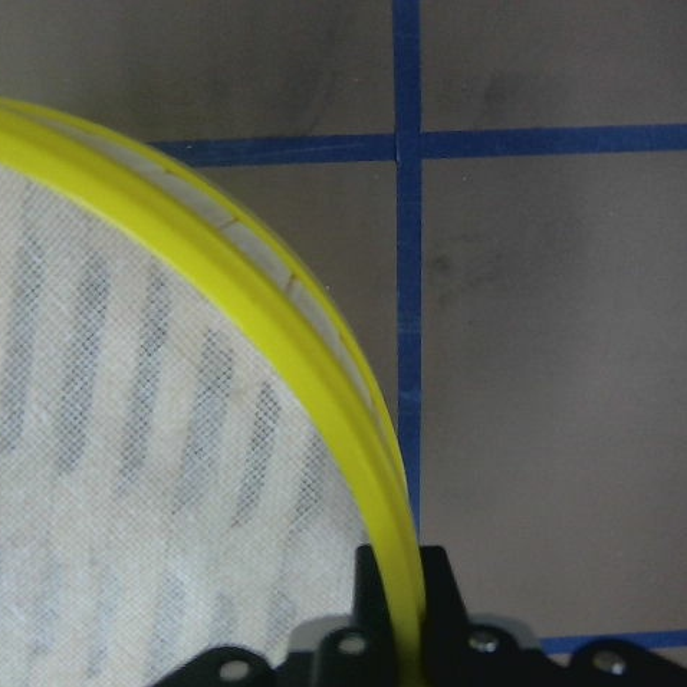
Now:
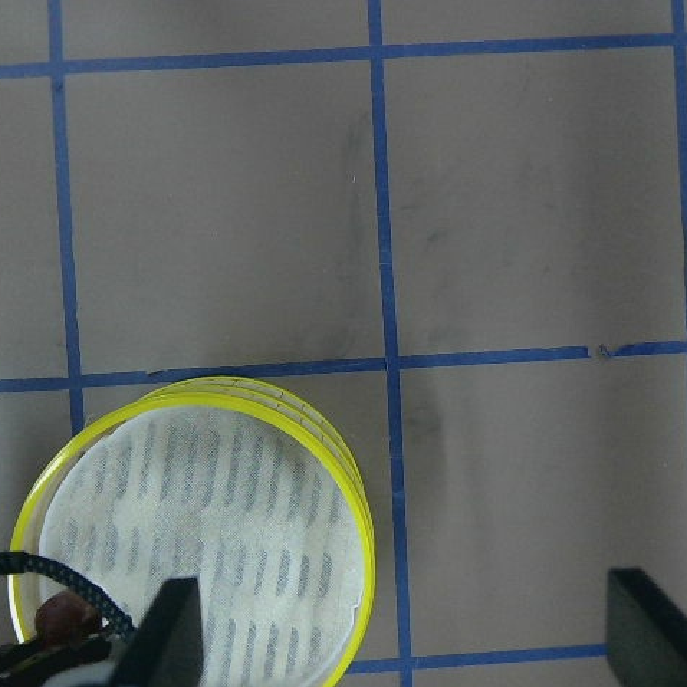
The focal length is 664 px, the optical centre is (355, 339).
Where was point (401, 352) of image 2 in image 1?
[428, 124]
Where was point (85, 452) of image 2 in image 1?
out of view
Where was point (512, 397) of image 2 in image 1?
[638, 220]
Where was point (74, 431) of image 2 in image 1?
out of view
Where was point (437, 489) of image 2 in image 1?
[481, 387]
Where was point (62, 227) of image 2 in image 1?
out of view
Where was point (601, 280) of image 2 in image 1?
out of view
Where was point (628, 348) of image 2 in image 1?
out of view
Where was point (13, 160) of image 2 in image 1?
out of view
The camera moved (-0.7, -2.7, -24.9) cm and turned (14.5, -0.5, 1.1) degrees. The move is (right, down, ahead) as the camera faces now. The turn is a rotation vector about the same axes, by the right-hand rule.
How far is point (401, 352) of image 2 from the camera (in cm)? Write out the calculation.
Same point in image 1: (428, 124)
Lens distortion: small
Corrected for the turn = (428, 124) rotated by (-14.5, 0.5, -1.1) degrees = (428, 298)
Disparity in y = 298 - 352 = -54 px
Pixels from centre = 298 - 339 = -41 px
Depth = (focal length * move down - pixels from centre * move ahead) / disparity = (664 * (-2.7) - (-41) * (-24.9)) / (-54) = (-1792.8 - 1020.9) / (-54) = -2813.7 / (-54) = 52.1 cm
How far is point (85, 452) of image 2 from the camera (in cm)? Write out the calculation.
Same point in image 1: out of view, so can't triangulate
Estimated depth ~ 41.4 cm
